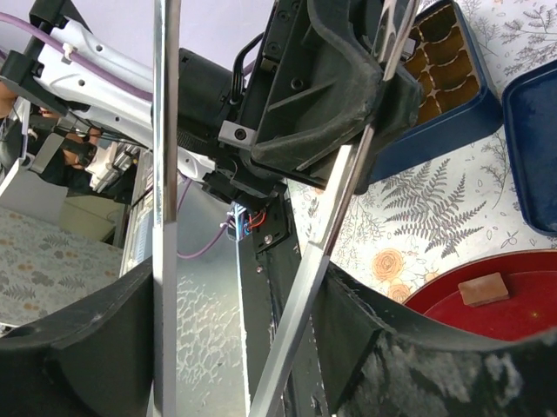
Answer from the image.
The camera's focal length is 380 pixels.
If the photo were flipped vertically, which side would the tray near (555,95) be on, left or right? right
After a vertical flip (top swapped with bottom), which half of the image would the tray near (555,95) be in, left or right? right
